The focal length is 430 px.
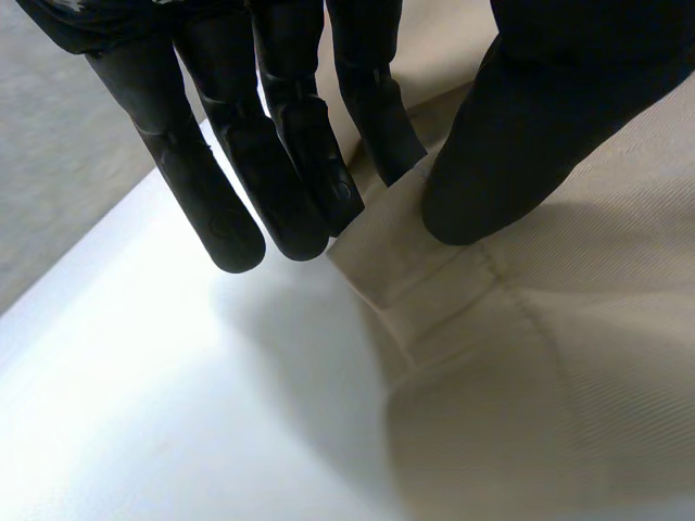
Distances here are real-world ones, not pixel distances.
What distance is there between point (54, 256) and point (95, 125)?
144 millimetres

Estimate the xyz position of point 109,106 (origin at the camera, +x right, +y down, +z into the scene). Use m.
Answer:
(-0.254, -0.167, 0.449)

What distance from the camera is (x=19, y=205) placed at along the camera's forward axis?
16.42 inches

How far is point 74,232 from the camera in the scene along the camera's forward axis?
450 millimetres

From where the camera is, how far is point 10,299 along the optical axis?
426 millimetres

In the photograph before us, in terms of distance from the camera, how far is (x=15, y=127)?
405mm

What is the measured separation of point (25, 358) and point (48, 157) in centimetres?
22.9

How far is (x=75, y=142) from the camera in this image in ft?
1.432

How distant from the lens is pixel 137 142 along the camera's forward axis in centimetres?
47.2

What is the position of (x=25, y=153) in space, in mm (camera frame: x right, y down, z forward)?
(-316, -108, 413)

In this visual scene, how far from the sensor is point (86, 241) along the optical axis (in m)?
0.431

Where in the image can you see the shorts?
(543, 359)

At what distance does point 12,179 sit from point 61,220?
55 mm

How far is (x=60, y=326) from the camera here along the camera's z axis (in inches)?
11.92
